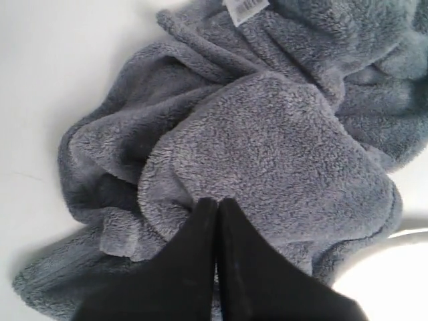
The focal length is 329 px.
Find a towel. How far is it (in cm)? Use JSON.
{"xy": [267, 148], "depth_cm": 20.6}
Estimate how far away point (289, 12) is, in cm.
24.4
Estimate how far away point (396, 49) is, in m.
0.26
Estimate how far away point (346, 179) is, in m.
0.21
